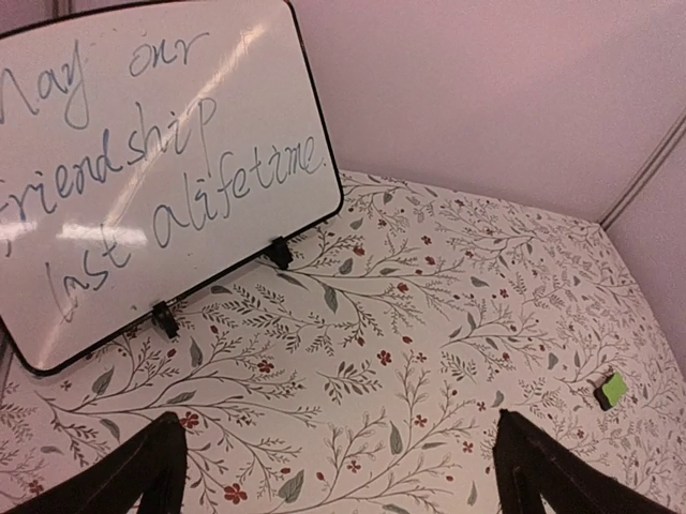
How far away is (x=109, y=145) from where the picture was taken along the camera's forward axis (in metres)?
0.271

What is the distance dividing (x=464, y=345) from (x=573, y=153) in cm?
50.4

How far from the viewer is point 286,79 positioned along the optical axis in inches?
15.54

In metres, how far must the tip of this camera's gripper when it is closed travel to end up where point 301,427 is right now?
0.243

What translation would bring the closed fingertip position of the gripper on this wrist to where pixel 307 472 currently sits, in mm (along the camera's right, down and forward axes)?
(-29, 142, 187)

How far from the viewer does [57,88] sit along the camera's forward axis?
22.8cm

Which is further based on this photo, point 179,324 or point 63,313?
point 179,324

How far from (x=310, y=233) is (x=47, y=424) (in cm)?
37.3

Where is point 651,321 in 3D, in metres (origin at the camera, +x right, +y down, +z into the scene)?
(0.686, 0.153, 0.593)

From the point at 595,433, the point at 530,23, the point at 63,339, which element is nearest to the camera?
the point at 63,339

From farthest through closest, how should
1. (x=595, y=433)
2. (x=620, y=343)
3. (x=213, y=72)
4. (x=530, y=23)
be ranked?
(x=620, y=343) → (x=530, y=23) → (x=595, y=433) → (x=213, y=72)

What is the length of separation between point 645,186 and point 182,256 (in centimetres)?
101.3

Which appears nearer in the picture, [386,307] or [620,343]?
[386,307]

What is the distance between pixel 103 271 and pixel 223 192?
5.70 inches

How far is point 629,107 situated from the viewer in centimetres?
54.6

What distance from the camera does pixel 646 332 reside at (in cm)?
56.2

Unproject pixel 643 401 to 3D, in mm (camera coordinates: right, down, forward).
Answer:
(519, 254, 437)

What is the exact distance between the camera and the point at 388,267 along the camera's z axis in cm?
47.1

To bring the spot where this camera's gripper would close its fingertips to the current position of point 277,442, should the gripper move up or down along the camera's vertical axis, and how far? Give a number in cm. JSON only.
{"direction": "down", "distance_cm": 11.8}

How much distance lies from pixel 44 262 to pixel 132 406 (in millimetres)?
147

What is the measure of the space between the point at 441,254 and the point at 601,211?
24.38 inches

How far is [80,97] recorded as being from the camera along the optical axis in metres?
0.245

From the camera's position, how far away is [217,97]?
33.9cm

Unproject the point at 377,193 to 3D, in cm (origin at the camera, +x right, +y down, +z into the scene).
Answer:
(6.0, -9.3, 56.9)

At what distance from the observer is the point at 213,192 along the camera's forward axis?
0.352 meters

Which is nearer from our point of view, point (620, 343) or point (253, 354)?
point (253, 354)

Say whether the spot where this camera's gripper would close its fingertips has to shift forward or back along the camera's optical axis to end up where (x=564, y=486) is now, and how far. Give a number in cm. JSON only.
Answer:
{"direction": "back", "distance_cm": 3.7}
